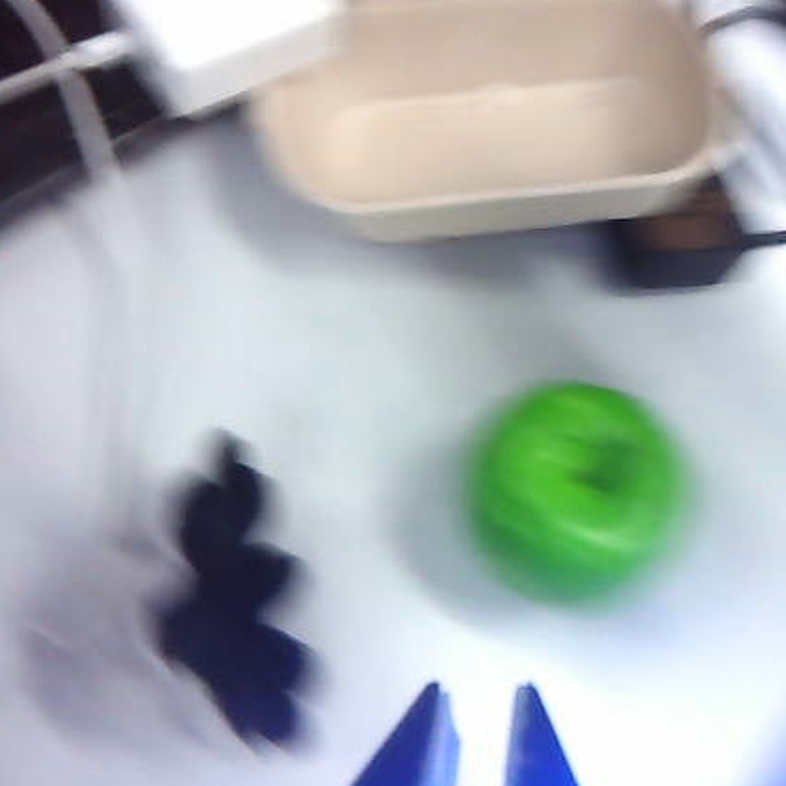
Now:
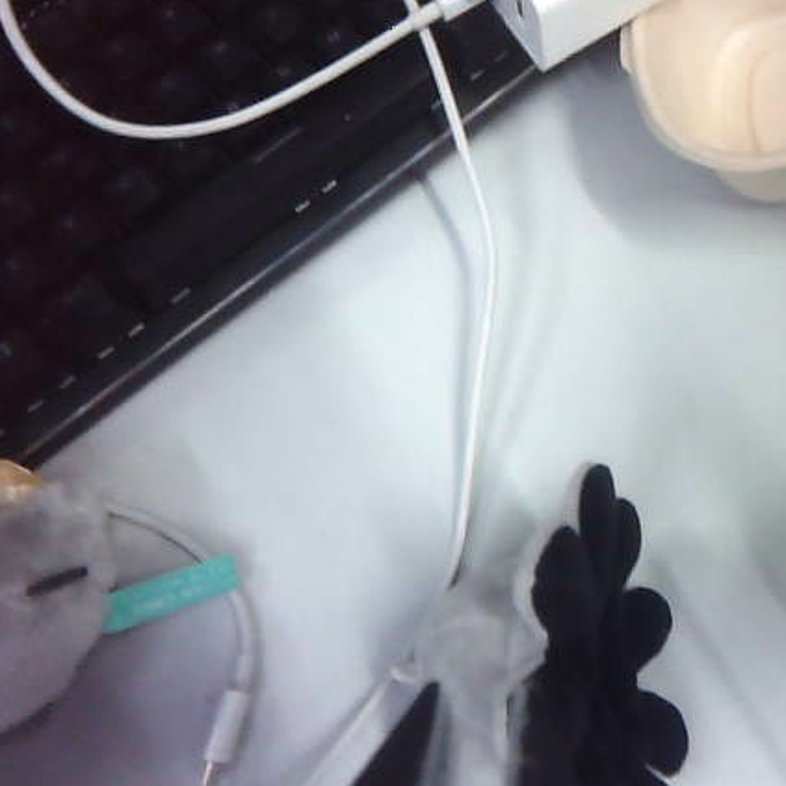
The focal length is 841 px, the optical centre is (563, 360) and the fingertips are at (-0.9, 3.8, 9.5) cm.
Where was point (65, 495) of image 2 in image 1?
out of view
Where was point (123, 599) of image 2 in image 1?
out of view
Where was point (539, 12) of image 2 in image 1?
[184, 67]
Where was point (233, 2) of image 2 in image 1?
out of view
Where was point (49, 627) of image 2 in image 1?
out of view
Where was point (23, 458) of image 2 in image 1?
out of view
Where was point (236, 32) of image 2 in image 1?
out of view
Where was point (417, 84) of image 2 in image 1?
[59, 118]
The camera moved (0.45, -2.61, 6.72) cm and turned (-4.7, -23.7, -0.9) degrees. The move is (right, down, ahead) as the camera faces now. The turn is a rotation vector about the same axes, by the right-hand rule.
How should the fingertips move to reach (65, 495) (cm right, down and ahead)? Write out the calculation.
Same point in image 1: out of view, so can't triangulate
Depth by eye ~ 21.1 cm
Right of the camera = (x - centre x) * depth / focal length = (65 - 563) * 21.1 / 841 = -12.5 cm
Down from the camera = (y - centre y) * depth / focal length = (495 - 360) * 21.1 / 841 = 3.4 cm
Offset = (right, down, depth) - fingertips = (-12.5, 3.4, 21.1) - (-0.9, 3.8, 9.5) = (-11.6, -0.4, 11.6) cm
Is that point where the fingertips would close? no
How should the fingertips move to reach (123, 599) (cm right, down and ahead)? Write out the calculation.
Same point in image 1: out of view, so can't triangulate
Depth by eye ~ 22.2 cm
Right of the camera ~ -11.5 cm
Down from the camera ~ 6.2 cm
Offset = (right, down, depth) - fingertips = (-11.5, 6.2, 22.2) - (-0.9, 3.8, 9.5) = (-10.6, 2.4, 12.7) cm
Is that point where the fingertips would close? no
